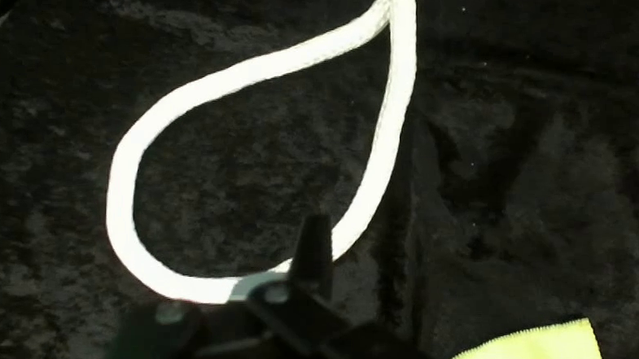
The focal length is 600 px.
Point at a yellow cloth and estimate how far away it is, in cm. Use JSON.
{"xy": [558, 346], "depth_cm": 30.4}
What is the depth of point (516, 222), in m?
0.317
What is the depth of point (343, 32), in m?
0.328
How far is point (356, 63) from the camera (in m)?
0.331
